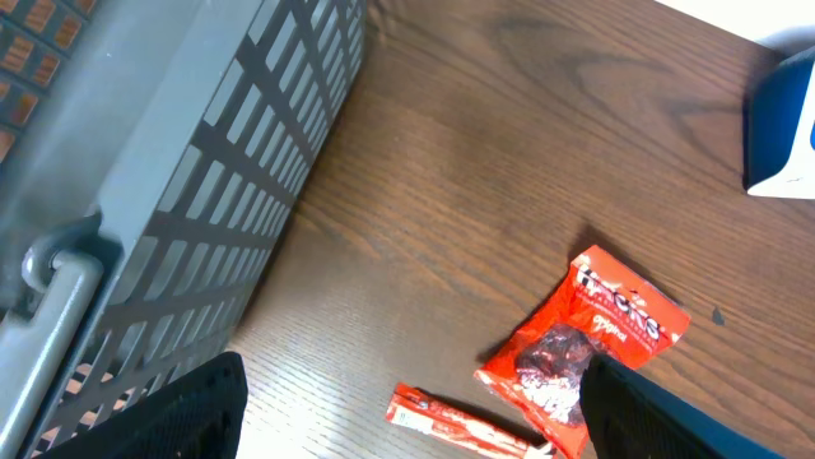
to point at the grey plastic basket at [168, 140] how must the gripper move in left right and up down
In millimeters, please. Roughly is fine. Return JSON. Count left and down as positive. Answer: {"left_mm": 70, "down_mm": -43}
How far back from the lens is the grey plastic basket (millimeters)? Roughly is fine. Return JSON. Answer: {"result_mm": 119}
How far left or right of the fingertips is the red snack bag at [606, 314] (millimeters)? Roughly is fine. Return JSON. Positive means left. Answer: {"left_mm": -165}
Along the tool's pointing axis, how far past the tip is the red snack bag at [606, 314] (millimeters)? Roughly is fine. Return JSON. Answer: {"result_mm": 209}
